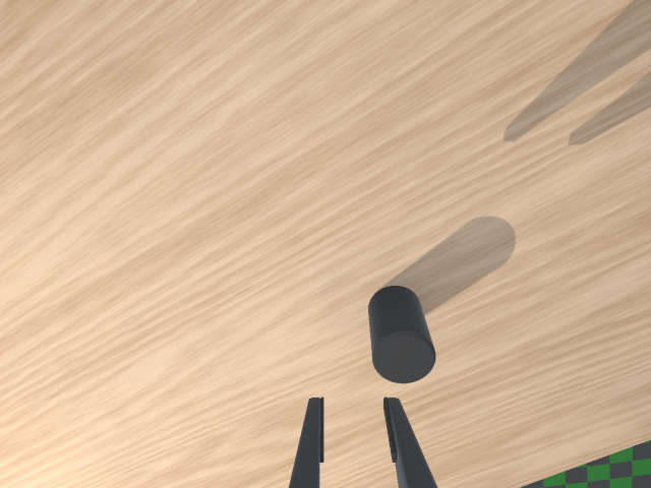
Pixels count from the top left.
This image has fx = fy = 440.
What is the depth value of point [454, 163]?
a. 0.202 m
b. 0.042 m
c. 0.093 m
d. 0.019 m
=> a
Say the depth of the cylinder at [400, 336].
a. 0.186 m
b. 0.094 m
=> a
I'd like the distance from the camera to point [599, 355].
a. 0.111 m
b. 0.237 m
c. 0.502 m
=> b
Please tell me whether point [510, 85] or point [7, 392] is farther from the camera.
a. point [510, 85]
b. point [7, 392]
=> b
What is the depth value of point [96, 324]?
a. 0.161 m
b. 0.107 m
c. 0.244 m
=> c
What's the 3D distance point [96, 324] to the cylinder at [400, 336]?
a. 0.168 m
b. 0.434 m
c. 0.270 m
d. 0.699 m
=> a
